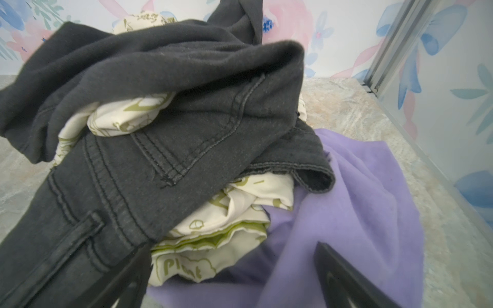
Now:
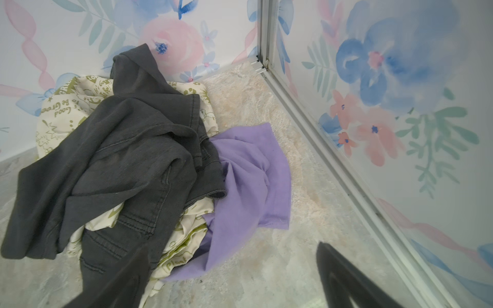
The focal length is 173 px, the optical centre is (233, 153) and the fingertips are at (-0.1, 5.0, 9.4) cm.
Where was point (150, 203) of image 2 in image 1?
[194, 137]
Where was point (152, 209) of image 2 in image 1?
[192, 145]
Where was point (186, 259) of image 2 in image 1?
[201, 273]
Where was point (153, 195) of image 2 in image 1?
[204, 130]
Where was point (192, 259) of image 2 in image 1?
[212, 282]
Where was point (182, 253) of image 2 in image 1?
[199, 259]
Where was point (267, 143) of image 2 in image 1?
[380, 167]
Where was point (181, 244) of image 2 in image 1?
[208, 237]
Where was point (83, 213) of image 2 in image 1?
[97, 81]
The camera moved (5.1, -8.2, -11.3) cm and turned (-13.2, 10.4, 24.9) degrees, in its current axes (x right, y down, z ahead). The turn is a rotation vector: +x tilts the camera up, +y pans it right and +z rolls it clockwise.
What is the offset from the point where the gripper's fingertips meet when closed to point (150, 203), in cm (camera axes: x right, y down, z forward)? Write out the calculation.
Same point in image 1: (194, 137)
Lens distortion: small
Corrected for the turn = (194, 137) rotated by (13.2, -10.4, -24.9) degrees = (145, 122)
Shift in y = 122 - 203 = -81 px
Pixels from centre = 122 - 153 = -31 px
Depth = (focal length * move down - pixels from centre * move ahead) / shift = (173 * (-8.2) - (-31) * (-11.3)) / (-81) = (-1418.6 - 350.3) / (-81) = -1768.9 / (-81) = 21.8 cm
Right of the camera: about -10.5 cm
Down from the camera: about 5.9 cm
Offset = (right, down, depth) - fingertips = (-10.5, 5.9, 21.8) - (-0.1, 5.0, 9.4) = (-10.4, 0.9, 12.4) cm
Would closing now pinch that exact spot? no
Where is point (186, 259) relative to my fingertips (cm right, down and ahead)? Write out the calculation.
Same point in image 1: (201, 273)
Lens distortion: small
Corrected for the turn = (201, 273) rotated by (13.2, -10.4, -24.9) degrees = (215, 232)
Shift in x = 215 - 186 = 29 px
Pixels from centre = 215 - 233 = -18 px
Depth = (focal length * move right - pixels from centre * move ahead) / shift = (173 * 5.1 - (-18) * (-11.3)) / 29 = (882.3 - 203.4) / 29 = 678.9 / 29 = 23.4 cm
Right of the camera: about -6.4 cm
Down from the camera: about 13.3 cm
Offset = (right, down, depth) - fingertips = (-6.4, 13.3, 23.4) - (-0.1, 5.0, 9.4) = (-6.3, 8.3, 14.0) cm
Would closing now pinch that exact spot? no
